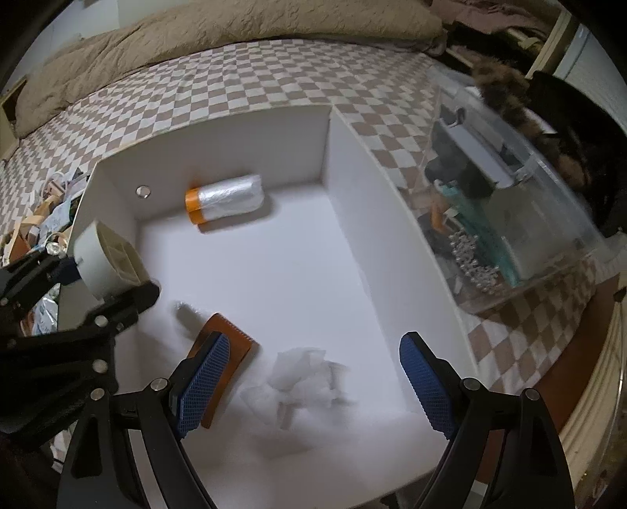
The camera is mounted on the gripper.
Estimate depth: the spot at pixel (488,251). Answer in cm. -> About 18.7 centimetres.
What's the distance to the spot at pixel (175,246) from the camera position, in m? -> About 0.224 metres.
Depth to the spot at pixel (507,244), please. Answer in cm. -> About 16.2 centimetres.
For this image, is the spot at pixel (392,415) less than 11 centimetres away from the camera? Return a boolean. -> False
